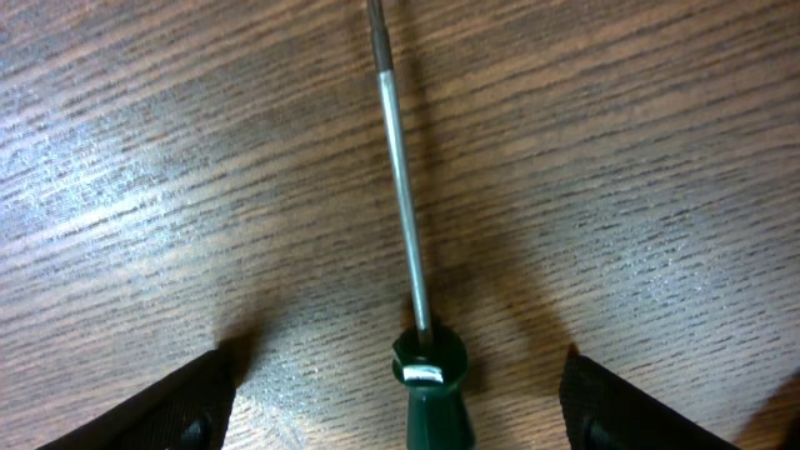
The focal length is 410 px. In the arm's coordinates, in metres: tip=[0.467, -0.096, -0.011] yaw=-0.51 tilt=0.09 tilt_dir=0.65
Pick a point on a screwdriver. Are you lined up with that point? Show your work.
Screwdriver: pixel (429, 363)
Spot straight below the gripper: (395, 372)
Offset right in the image ≈ 0.006 m
Offset up in the image ≈ 0.009 m
Image right, in the arm's axes = (cos(yaw), sin(yaw)) = (cos(-0.51), sin(-0.51)) = (0.873, -0.488)
Image up, in the arm's axes = (-sin(yaw), cos(yaw)) = (0.488, 0.873)
Move = offset right * image right + offset up * image up = 0.006 * (0.873, -0.488) + 0.009 * (0.488, 0.873) = (0.010, 0.005) m
Target = tip + move = (0.467, -0.096) + (0.010, 0.005) = (0.477, -0.091) m
Distance to move = sqrt(0.010^2 + 0.005^2) = 0.011 m
Lined up (within 0.02 m)? 0.011 < 0.02, so yes
